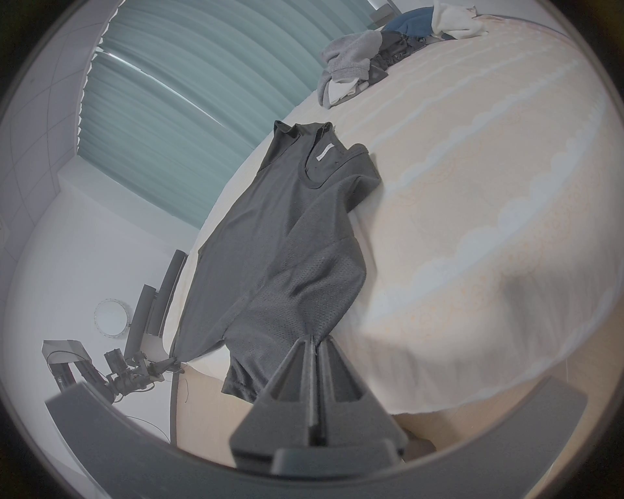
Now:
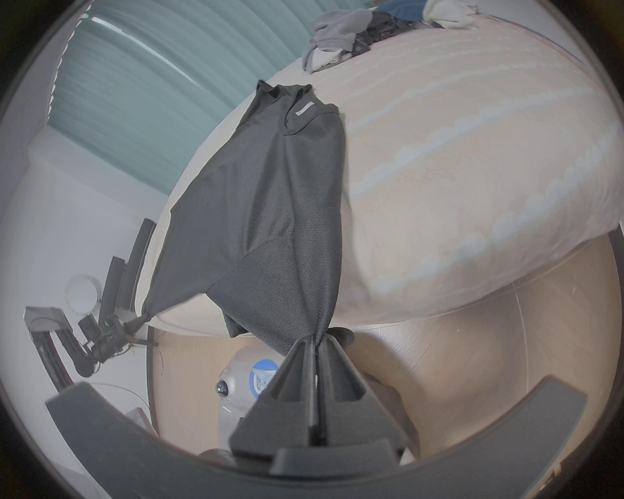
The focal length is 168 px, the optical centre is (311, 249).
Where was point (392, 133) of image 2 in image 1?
[451, 199]
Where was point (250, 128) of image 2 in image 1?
[270, 173]
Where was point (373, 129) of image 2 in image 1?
[422, 190]
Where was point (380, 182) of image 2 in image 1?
[442, 288]
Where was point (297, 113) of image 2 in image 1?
[318, 158]
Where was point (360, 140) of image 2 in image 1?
[406, 207]
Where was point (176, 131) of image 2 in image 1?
[204, 169]
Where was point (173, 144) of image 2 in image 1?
[202, 180]
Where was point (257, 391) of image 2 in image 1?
hidden
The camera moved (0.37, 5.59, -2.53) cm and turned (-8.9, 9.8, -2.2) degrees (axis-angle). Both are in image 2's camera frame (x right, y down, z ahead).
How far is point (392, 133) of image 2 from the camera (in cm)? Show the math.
Match in image 1: (451, 199)
Lens distortion: too large to triangulate
Depth ≈ 11.4 cm
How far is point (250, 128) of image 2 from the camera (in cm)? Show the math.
Match in image 1: (270, 173)
Lens distortion: too large to triangulate
Depth ≈ 32.2 cm
